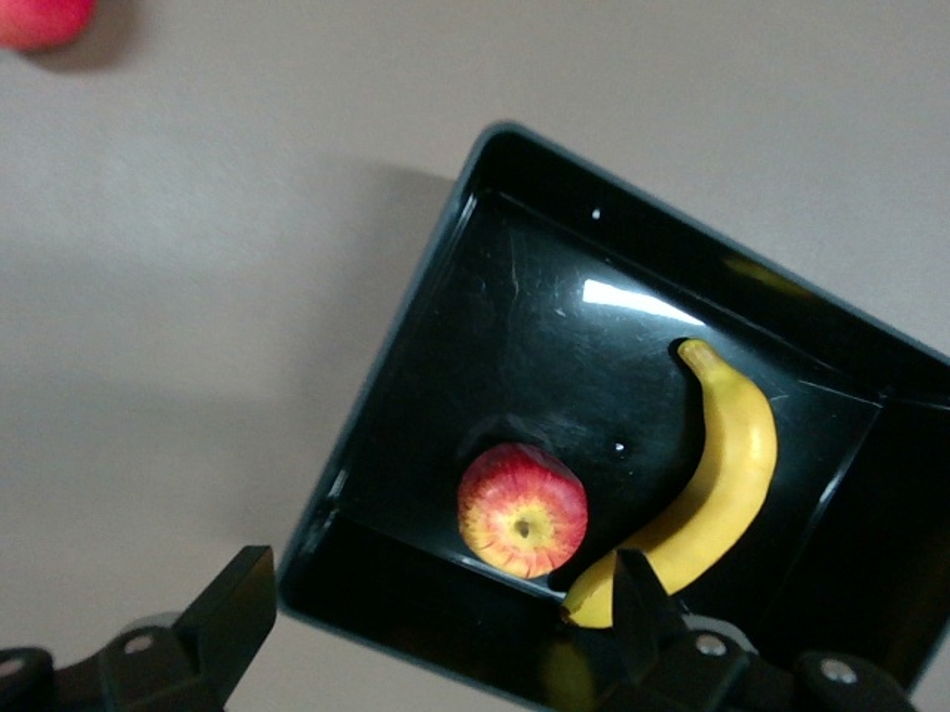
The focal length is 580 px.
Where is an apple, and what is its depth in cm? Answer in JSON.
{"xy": [523, 503], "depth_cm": 30.0}
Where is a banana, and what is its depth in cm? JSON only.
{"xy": [717, 505], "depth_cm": 33.5}
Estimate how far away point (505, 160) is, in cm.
27.9
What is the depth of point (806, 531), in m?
0.387
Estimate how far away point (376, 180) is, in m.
0.335
